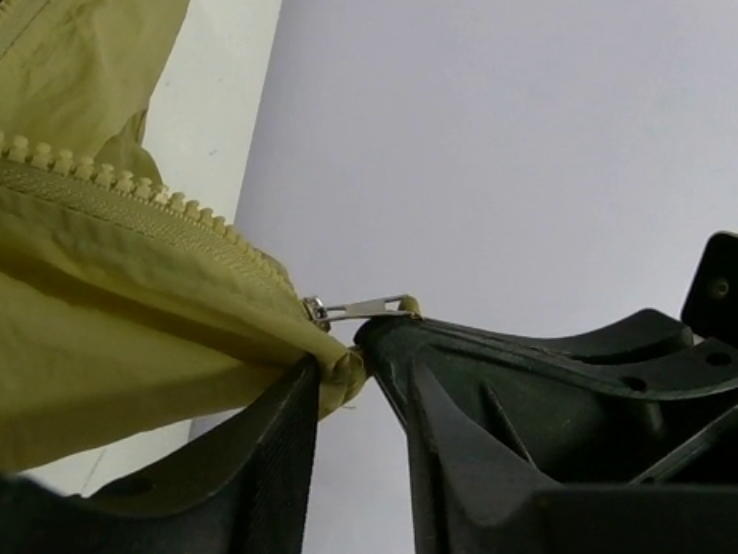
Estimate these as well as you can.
Tell me if pixel (540, 80) is farther away than pixel (380, 340). Reply YES or NO. -> YES.
Locate the jacket and estimate the distance from the camera (cm). -> (18, 340), 14 cm
Now determine: pixel (569, 66) or pixel (735, 530), which is farther from the camera? -> pixel (569, 66)
